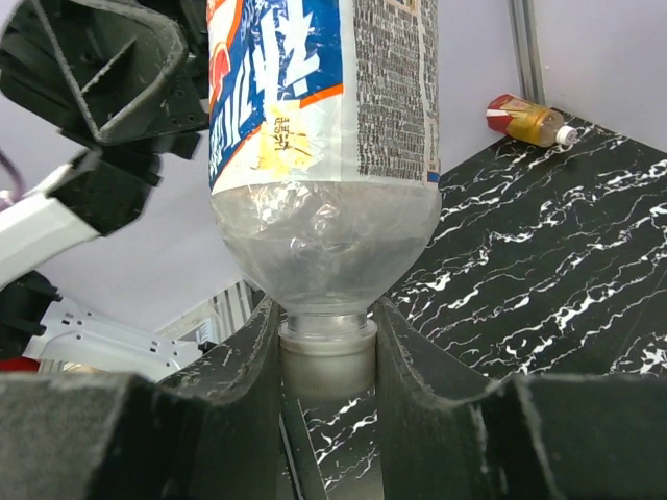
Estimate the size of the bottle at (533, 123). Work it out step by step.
Physical size ≈ 18.3 cm
Endpoints: (488, 107), (575, 139)
Apparent size = √((575 − 488)² + (139 − 107)²) = 93 px
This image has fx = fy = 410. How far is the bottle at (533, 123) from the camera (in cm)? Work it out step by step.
Distance from the camera = focal length × physical size ÷ apparent size = 410 × 18.3 ÷ 93 = 80.7 cm
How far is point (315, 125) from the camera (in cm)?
9.5
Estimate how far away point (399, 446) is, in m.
0.09
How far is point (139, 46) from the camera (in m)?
0.17
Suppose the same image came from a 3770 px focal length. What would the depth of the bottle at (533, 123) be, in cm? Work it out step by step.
Distance from the camera = focal length × physical size ÷ apparent size = 3770 × 18.3 ÷ 93 = 741.8 cm
